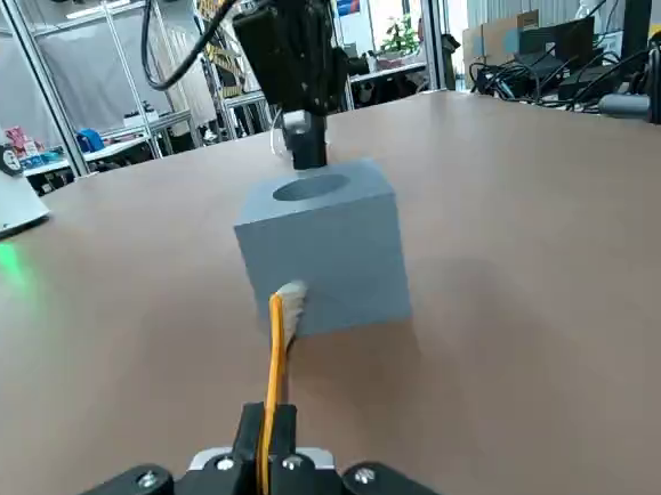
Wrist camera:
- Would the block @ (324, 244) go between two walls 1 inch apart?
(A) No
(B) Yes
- (A) No
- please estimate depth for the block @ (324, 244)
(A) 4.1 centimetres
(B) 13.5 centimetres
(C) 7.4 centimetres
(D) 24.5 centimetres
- (D) 24.5 centimetres
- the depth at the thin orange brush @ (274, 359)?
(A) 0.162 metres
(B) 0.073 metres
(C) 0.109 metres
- (A) 0.162 metres
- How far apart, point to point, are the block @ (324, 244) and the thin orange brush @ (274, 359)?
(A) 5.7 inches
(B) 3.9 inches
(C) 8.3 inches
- (B) 3.9 inches
